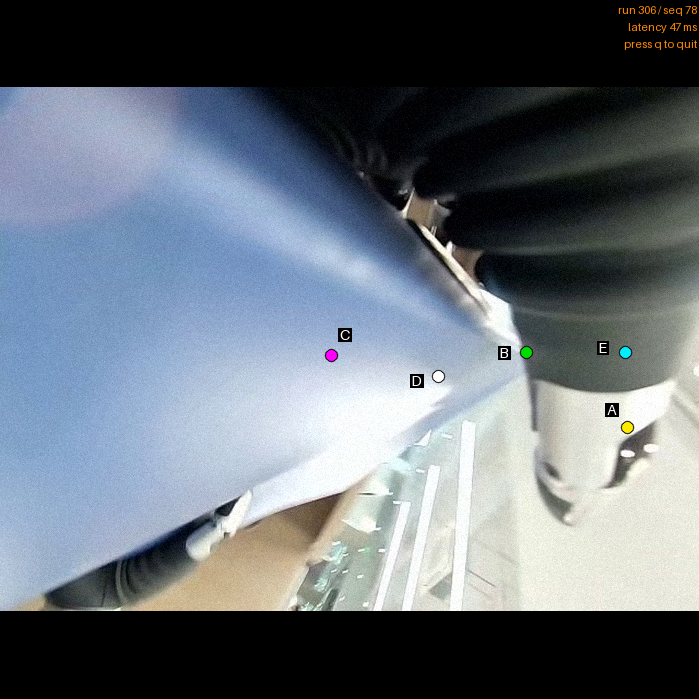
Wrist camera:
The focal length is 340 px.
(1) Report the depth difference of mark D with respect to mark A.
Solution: 41 millimetres
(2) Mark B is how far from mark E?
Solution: 24 millimetres
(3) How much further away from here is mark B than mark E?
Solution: 23 millimetres
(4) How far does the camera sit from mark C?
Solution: 89 millimetres
